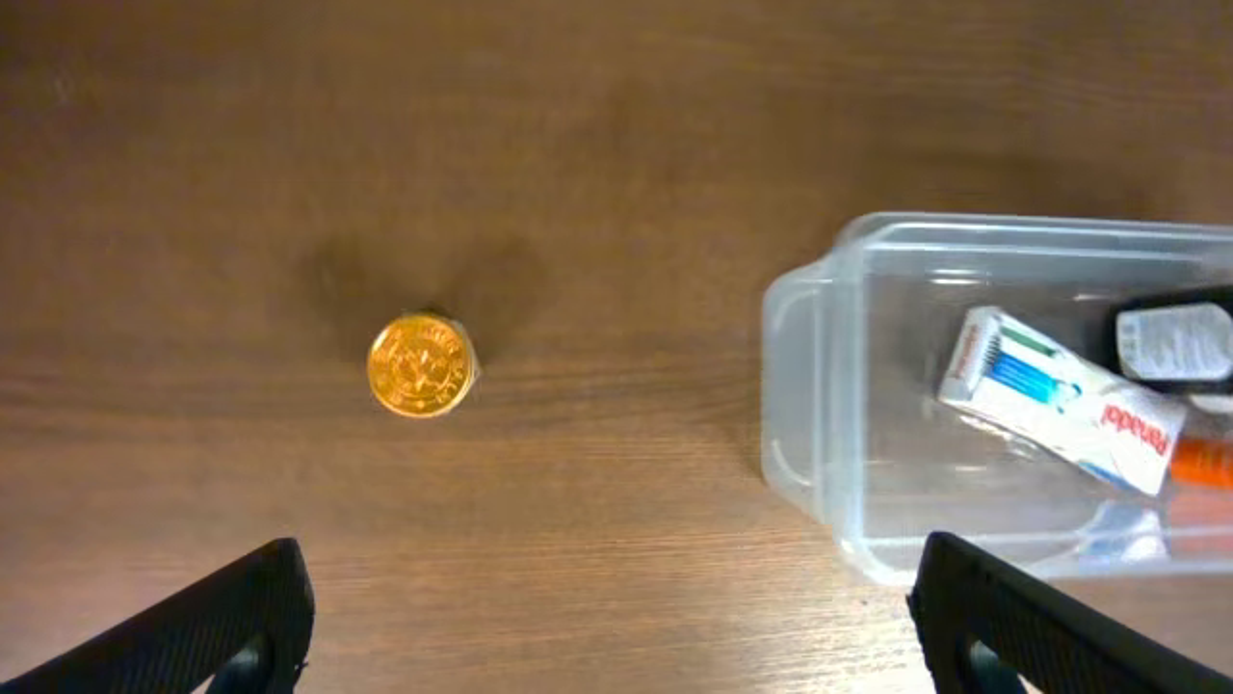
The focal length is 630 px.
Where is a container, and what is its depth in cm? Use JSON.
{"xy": [892, 469], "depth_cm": 32.8}
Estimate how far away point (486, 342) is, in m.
0.299
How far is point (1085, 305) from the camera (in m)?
0.348
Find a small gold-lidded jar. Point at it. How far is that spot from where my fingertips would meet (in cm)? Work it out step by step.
Where the fingertips would meet: pixel (612, 569), depth ≈ 9.5 cm
Small gold-lidded jar: pixel (420, 353), depth ≈ 24.3 cm
Forward = object depth - fingertip depth = 24.3 - 9.5 = 14.8 cm
Right of the fingertips ≈ -7.6 cm
Down from the fingertips ≈ -3.1 cm
Total distance = sqrt(forward^2 + right^2 + down^2) = sqrt(14.8^2 + (-7.6)^2 + (-3.1)^2) = 16.9 cm
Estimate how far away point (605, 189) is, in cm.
31.0
